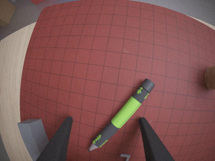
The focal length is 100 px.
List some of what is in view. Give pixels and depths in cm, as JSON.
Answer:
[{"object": "block", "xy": [33, 136], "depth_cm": 10.1}, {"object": "marker", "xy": [123, 114], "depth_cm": 10.1}]

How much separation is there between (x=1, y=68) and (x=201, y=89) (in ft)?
1.356

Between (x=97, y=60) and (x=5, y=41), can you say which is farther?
(x=5, y=41)

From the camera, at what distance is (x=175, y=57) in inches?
4.28

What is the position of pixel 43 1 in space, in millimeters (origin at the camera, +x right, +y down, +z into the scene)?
(-968, -1202, 980)

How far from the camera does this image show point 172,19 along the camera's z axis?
0.361ft

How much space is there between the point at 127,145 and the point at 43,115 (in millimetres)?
131

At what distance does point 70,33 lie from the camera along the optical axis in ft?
0.421

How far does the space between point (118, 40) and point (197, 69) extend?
119mm

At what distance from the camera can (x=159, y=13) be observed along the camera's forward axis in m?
0.113

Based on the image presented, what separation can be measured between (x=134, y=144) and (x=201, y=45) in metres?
0.176

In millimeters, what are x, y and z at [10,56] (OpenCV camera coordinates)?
(-225, -56, 153)

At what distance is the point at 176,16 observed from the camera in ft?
0.358

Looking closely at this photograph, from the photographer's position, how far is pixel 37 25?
140mm

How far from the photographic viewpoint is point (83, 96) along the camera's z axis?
0.121 m

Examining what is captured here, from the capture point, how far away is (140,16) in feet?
0.383

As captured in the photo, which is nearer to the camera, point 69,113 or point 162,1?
point 69,113

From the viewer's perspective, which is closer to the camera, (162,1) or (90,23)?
(90,23)
